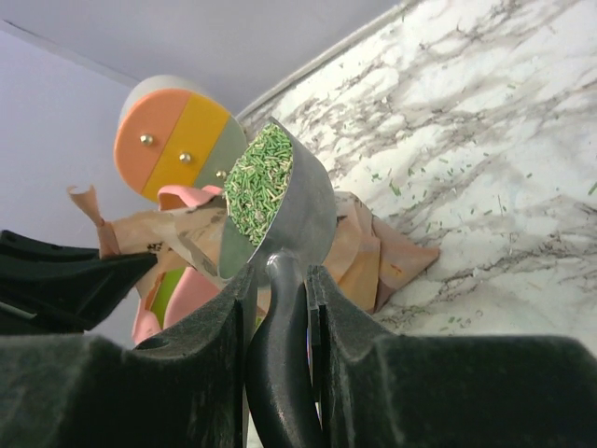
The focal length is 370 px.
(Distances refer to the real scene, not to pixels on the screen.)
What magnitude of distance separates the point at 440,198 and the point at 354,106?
237mm

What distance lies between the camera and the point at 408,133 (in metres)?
0.453

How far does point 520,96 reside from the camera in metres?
0.352

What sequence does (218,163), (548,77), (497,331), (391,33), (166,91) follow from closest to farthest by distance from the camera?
(497,331)
(548,77)
(391,33)
(166,91)
(218,163)

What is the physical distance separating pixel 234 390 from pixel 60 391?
2.60 inches

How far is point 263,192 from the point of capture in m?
0.224

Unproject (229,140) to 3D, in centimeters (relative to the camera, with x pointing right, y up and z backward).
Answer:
(-13.6, 16.5, -71.3)

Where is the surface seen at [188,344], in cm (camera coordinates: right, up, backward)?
(-2.1, -2.3, -7.1)

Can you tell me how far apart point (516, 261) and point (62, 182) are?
860 mm

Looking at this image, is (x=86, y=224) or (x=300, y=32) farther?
(x=86, y=224)

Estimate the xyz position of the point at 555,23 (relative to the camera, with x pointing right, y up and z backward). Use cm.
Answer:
(24.4, 19.3, -34.8)

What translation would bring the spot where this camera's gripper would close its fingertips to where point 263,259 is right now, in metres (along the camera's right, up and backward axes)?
(-0.009, 0.004, -0.010)

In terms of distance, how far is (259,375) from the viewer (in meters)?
0.097

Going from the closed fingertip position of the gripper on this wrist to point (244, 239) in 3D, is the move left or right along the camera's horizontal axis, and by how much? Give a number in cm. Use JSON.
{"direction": "left", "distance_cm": 2.6}

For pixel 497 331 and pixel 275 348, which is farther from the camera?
pixel 497 331

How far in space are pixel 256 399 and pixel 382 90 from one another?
1.649ft

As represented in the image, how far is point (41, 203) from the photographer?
76.4 centimetres

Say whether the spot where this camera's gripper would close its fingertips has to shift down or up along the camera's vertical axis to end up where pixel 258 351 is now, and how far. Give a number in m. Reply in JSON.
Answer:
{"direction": "down", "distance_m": 0.017}

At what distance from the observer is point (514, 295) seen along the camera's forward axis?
301mm

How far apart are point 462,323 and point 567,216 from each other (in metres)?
0.123

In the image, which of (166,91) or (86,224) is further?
(86,224)

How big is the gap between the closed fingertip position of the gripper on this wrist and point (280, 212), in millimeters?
26

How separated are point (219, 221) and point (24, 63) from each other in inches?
31.29

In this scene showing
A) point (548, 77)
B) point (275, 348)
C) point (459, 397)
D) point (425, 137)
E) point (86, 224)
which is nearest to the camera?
point (459, 397)

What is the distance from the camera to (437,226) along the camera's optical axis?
37.8 centimetres

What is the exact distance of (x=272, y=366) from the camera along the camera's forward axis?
0.322 feet

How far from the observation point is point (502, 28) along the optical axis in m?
0.394
